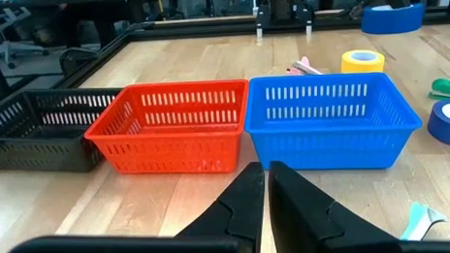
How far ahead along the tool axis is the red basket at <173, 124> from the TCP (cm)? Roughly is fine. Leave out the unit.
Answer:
28
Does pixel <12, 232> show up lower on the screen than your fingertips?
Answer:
yes
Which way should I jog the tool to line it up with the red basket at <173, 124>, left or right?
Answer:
left
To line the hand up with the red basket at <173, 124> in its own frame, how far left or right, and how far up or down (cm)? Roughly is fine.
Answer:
9 to the left, then 9 down
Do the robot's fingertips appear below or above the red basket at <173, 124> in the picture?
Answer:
below
